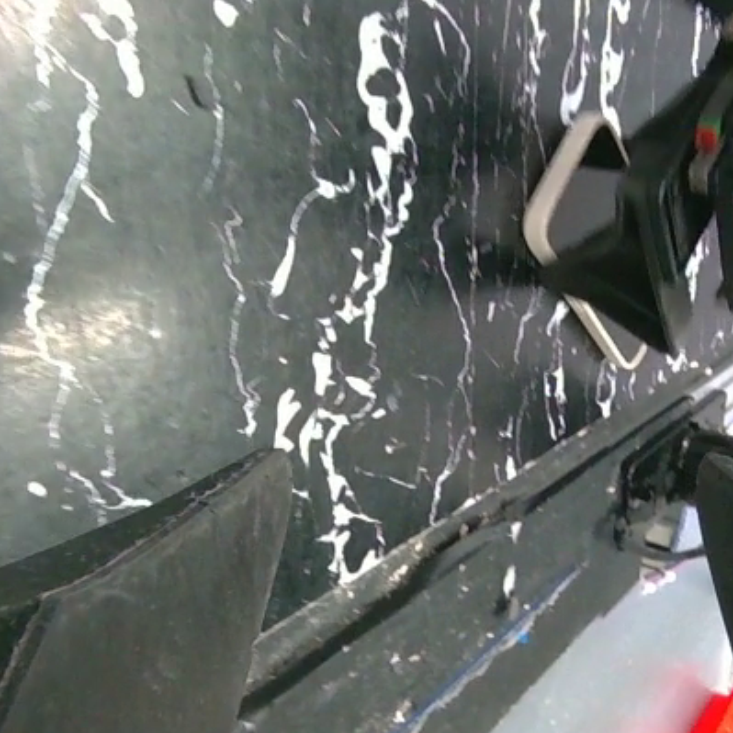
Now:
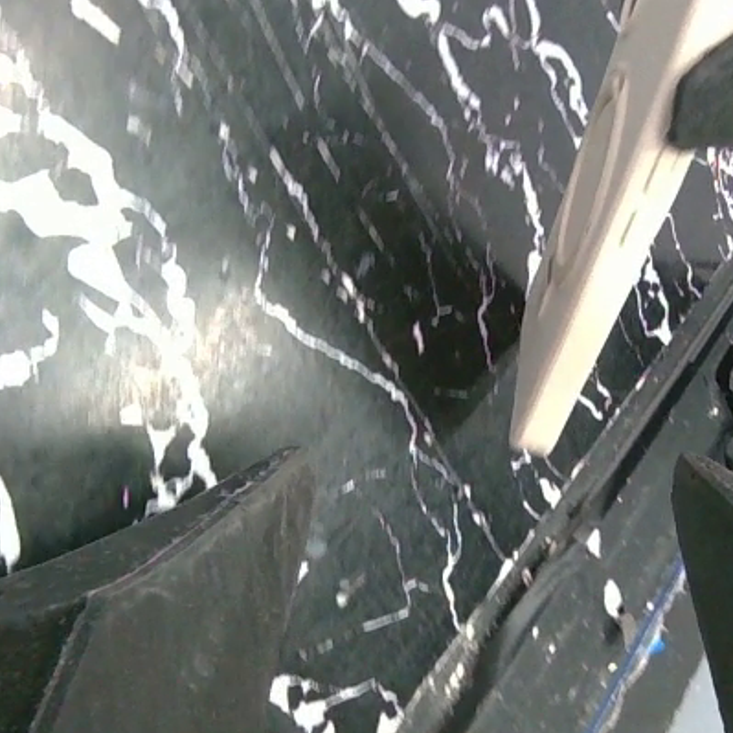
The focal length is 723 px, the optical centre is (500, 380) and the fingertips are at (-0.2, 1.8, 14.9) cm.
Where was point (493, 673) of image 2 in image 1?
[426, 580]
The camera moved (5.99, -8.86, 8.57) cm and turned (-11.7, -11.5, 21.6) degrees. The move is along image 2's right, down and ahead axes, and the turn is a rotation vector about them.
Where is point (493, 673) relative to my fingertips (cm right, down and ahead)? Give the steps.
Match in image 1: (426, 580)
Lens distortion: small
With the camera's turn undone = (426, 580) rotated by (11.7, 11.5, -21.6) degrees = (618, 417)
Disparity in y = 417 − 673 = -256 px
Pixels from centre = 417 − 380 = 37 px
Depth = (focal length × move down − pixels from centre × move ahead) / disparity = (723 × (-8.86) − 37 × 8.57) / (-256) = (-6405.78 − 317.09) / (-256) = -6722.87 / (-256) = 26.3 cm
Right of the camera = (x − centre x) × depth / focal length = (493 − 500) × 26.3 / 723 = -0.3 cm
Down from the camera = (y − centre y) × depth / focal length = (673 − 380) × 26.3 / 723 = 10.7 cm
Offset = (right, down, depth) − fingertips = (-0.3, 10.7, 26.3) − (-0.2, 1.8, 14.9) = (-0.1, 8.9, 11.4) cm
Between the fingers? no
